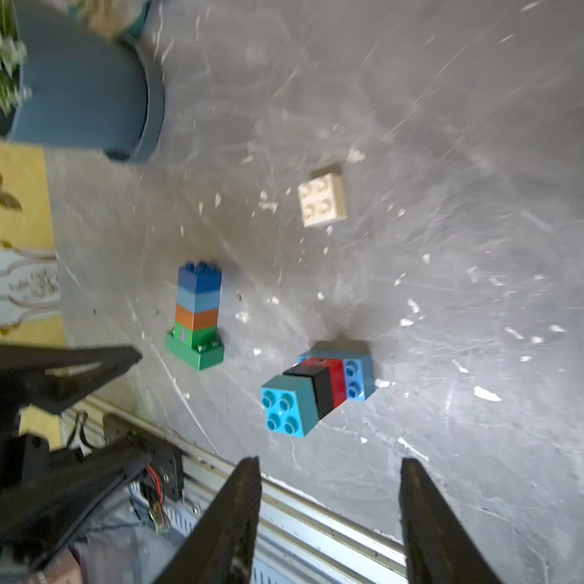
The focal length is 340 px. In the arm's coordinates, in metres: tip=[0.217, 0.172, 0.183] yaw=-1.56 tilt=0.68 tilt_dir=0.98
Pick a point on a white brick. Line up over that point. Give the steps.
White brick: pixel (322, 199)
Where the gripper would land: (465, 339)
Gap right in the image ~ -0.105 m
Gap up in the image ~ 0.095 m
Image right, in the arm's axes = (cos(yaw), sin(yaw)) = (cos(-1.56), sin(-1.56)) = (0.011, -1.000)
Image up, in the arm's axes = (-sin(yaw), cos(yaw)) = (1.000, 0.011)
Move = gap right * image right + gap up * image up = -0.105 * (0.011, -1.000) + 0.095 * (1.000, 0.011) = (0.094, 0.106) m
Target = tip + move = (0.217, 0.172) + (0.094, 0.106) = (0.311, 0.278) m
Distance to move = sqrt(0.094**2 + 0.106**2) = 0.142 m
Lined up before moving (within 0.02 m)? 0.142 >= 0.02, so no
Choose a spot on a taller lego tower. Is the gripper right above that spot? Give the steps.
Taller lego tower: pixel (196, 320)
Where the gripper would land: (465, 339)
Gap right in the image ~ -0.260 m
Gap up in the image ~ -0.012 m (as if seen from straight overhead; perspective puts the point's pixel above the landing spot)
Image right, in the arm's axes = (cos(yaw), sin(yaw)) = (cos(-1.56), sin(-1.56)) = (0.011, -1.000)
Image up, in the arm's axes = (-sin(yaw), cos(yaw)) = (1.000, 0.011)
Move = gap right * image right + gap up * image up = -0.260 * (0.011, -1.000) + (-0.012) * (1.000, 0.011) = (-0.015, 0.260) m
Target = tip + move = (0.217, 0.172) + (-0.015, 0.260) = (0.202, 0.432) m
Distance to move = sqrt((-0.015)**2 + 0.260**2) = 0.260 m
Lined up (within 0.02 m)? 0.260 >= 0.02, so no
